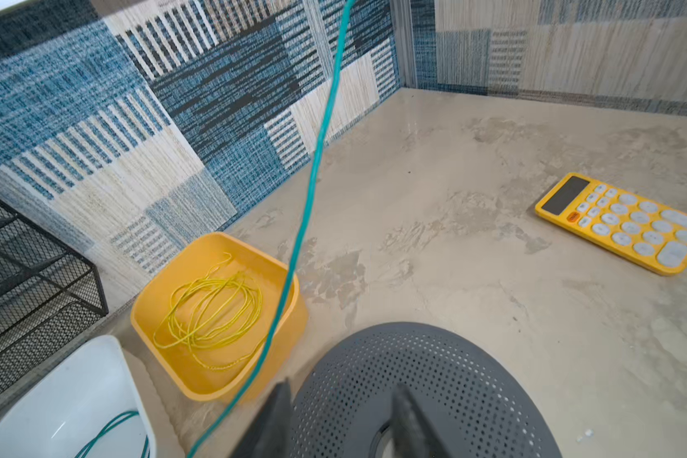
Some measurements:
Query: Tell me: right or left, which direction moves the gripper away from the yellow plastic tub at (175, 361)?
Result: Right
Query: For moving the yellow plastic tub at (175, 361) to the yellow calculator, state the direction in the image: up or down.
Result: Up
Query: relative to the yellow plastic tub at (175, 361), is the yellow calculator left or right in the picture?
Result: Right
